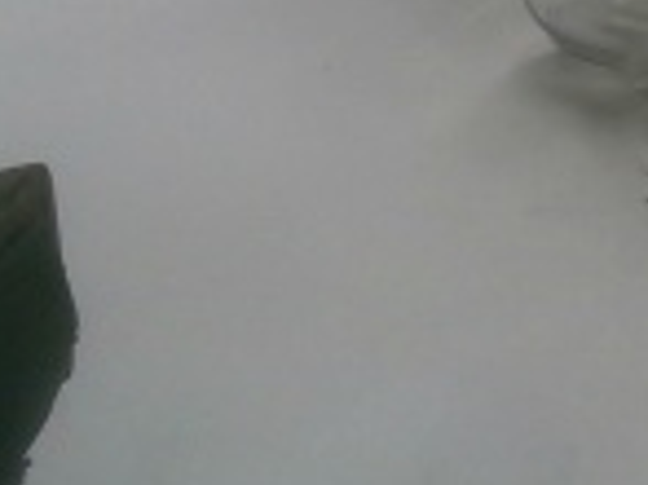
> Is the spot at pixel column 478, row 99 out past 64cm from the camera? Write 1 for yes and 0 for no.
0
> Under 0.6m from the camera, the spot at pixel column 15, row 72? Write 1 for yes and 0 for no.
1
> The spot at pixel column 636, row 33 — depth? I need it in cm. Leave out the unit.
26.7
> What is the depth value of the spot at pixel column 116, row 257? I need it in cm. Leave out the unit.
23.0
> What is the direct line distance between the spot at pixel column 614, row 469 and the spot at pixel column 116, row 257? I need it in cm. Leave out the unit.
12.0
